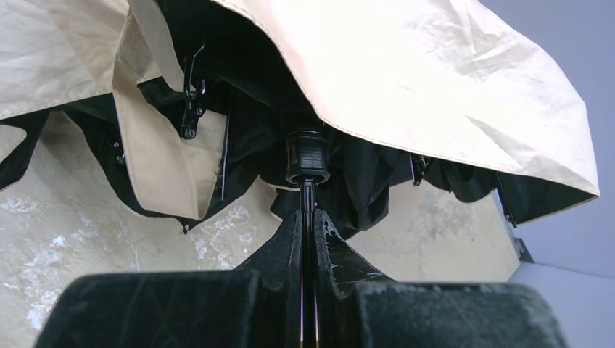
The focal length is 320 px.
How far does the camera sit from point <502, 279>? Reply in plain English.
=> It's roughly 586mm from the lens.
How far does the camera sit from point <18, 279>? Reply in plain English.
=> It's roughly 281mm from the lens.
How far does the camera sit from point <42, 291>? Reply in plain English.
=> It's roughly 287mm from the lens.
How far does the camera sit from point <386, 242>? Reply in plain English.
=> It's roughly 469mm from the lens.
How far does the camera sit from point <572, 278>? Reply in plain English.
=> It's roughly 558mm from the lens.
How far does the camera sit from point <129, 257>? Reply in plain English.
=> It's roughly 320mm from the lens.
